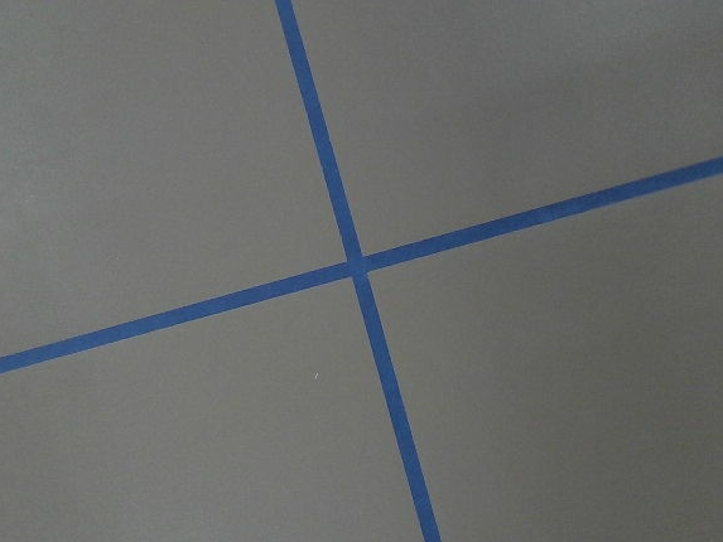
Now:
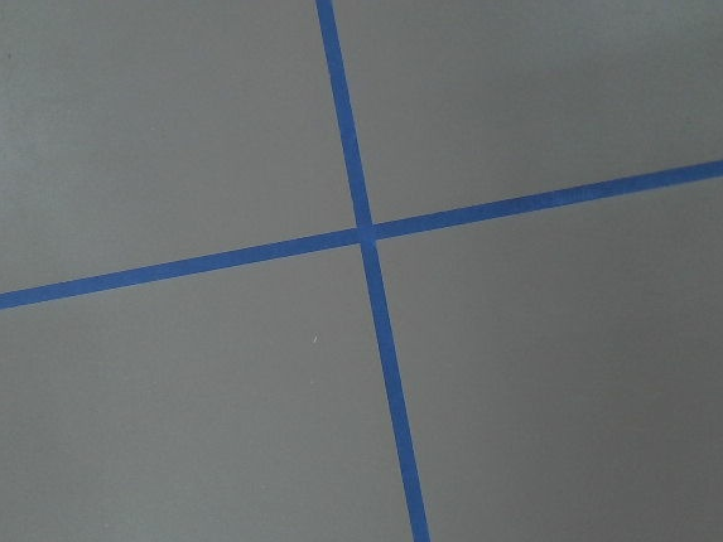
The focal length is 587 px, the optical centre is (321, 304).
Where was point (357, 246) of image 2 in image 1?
[349, 279]
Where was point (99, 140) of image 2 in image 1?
[85, 197]
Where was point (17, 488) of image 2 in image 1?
out of view
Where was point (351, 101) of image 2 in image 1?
[330, 136]
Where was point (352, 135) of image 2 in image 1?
[335, 170]
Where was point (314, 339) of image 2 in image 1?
[315, 376]
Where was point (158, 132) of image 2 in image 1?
[143, 184]
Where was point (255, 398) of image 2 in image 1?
[262, 440]
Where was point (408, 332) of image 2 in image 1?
[408, 360]
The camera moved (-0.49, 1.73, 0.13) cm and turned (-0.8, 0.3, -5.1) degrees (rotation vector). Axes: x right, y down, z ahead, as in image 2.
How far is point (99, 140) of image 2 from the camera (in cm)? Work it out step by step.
In image 1: (85, 197)
Lens distortion: small
With the camera's turn undone = (85, 197) rotated by (0.8, -0.3, 5.1) degrees = (92, 167)
Shift in y = 167 - 140 = 27 px
Pixels from centre = 167 - 304 = -137 px
Depth = (focal length * move down - pixels from centre * move ahead) / shift = (587 * 1.73 - (-137) * 0.13) / 27 = (1015.51 - (-17.81)) / 27 = 1033.32 / 27 = 38.3 cm
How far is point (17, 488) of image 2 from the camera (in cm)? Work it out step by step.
In image 1: out of view, so can't triangulate
Estimated depth: about 37.2 cm
